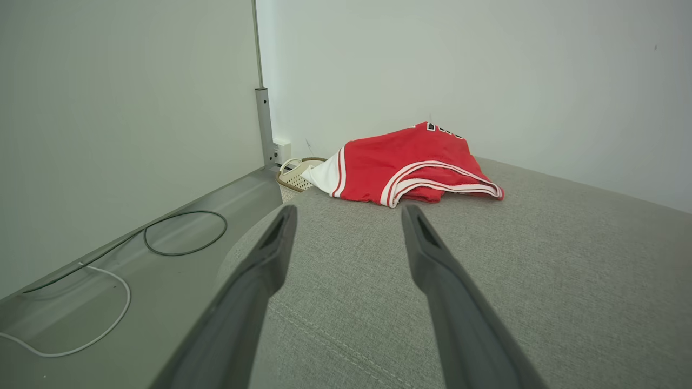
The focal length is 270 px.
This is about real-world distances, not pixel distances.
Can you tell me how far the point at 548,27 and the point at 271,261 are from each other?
0.686m

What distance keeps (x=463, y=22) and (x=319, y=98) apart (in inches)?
17.50

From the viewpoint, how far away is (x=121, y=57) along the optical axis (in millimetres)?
555

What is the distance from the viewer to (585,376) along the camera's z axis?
17.4 centimetres

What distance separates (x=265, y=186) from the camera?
1066mm

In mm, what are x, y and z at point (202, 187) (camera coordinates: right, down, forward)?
(-422, 3, 805)

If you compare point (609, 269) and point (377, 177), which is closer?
point (609, 269)

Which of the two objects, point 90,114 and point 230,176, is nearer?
point 90,114

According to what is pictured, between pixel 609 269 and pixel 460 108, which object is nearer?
pixel 609 269

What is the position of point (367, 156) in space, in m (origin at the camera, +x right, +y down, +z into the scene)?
(0.035, -0.042, 0.375)

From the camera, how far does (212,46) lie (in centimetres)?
70.5

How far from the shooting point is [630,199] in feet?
1.180

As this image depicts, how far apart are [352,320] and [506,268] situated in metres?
0.153

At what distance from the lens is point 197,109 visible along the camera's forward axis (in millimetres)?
726

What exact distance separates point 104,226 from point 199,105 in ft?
1.237

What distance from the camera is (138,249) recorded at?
72.2 cm

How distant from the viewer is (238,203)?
3.123 ft
